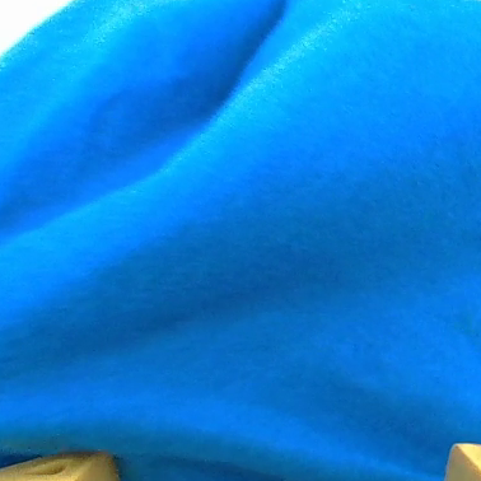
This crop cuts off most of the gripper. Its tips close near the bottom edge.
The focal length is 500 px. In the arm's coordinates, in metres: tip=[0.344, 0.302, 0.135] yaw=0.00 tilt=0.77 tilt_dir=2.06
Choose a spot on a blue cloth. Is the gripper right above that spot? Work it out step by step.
Blue cloth: at (192, 281)
Where the gripper would land: (287, 467)
Error right in the image ≈ -0.008 m
Error up in the image ≈ 0.032 m
Image right, in the arm's axes = (cos(yaw), sin(yaw)) = (cos(0.00), sin(0.00)) = (1.000, 0.000)
Image up, in the arm's axes = (-sin(yaw), cos(yaw)) = (0.000, 1.000)
Move = error right · image right + error up · image up = -0.008 · (1.000, 0.000) + 0.032 · (0.000, 1.000) = (-0.008, 0.032) m
Goal = tip + move = (0.344, 0.302) + (-0.008, 0.032) = (0.336, 0.334) m
Distance to move = √((-0.008)² + 0.032²) = 0.033 m
Lined up (within 0.02 m)? 0.033 ≥ 0.02, so no
